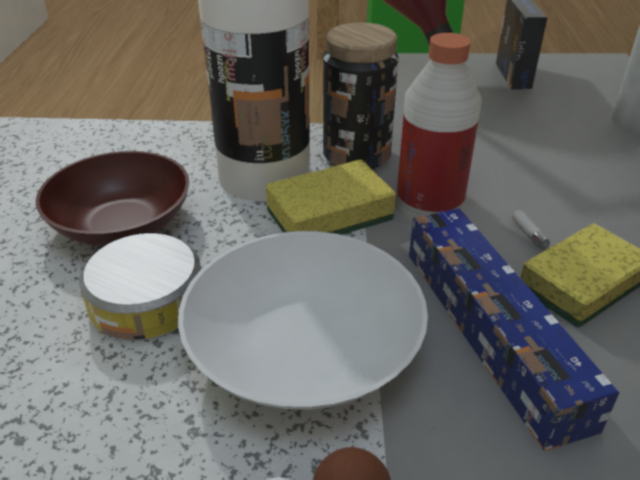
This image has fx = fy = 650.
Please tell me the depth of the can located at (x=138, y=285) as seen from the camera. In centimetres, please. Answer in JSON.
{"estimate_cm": 44.8}

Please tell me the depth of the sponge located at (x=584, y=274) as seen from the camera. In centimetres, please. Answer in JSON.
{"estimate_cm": 47.1}

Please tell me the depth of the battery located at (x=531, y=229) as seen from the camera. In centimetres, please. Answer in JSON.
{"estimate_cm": 54.1}

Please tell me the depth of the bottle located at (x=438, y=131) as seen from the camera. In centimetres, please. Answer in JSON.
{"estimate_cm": 50.5}

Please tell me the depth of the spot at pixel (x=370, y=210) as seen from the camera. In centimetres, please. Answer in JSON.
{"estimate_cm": 54.7}

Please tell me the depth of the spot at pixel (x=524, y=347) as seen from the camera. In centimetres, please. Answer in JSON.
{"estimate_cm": 39.6}

